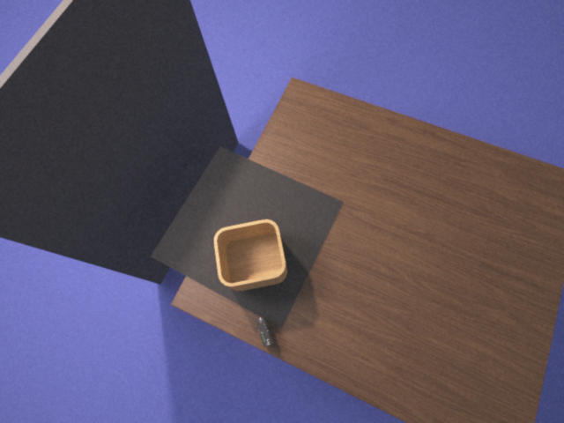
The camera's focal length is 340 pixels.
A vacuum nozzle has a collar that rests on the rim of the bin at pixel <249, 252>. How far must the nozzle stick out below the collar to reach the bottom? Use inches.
4 inches
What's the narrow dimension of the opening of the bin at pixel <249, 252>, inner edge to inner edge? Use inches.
5 inches
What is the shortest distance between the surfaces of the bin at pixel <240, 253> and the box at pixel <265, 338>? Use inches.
3 inches
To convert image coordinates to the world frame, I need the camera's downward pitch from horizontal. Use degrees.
71°
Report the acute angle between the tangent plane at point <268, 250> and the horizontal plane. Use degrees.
0°
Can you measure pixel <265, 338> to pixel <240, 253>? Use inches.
10 inches
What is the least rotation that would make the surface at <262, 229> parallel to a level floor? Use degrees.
90°
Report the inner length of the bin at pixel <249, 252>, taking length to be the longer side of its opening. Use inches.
6 inches
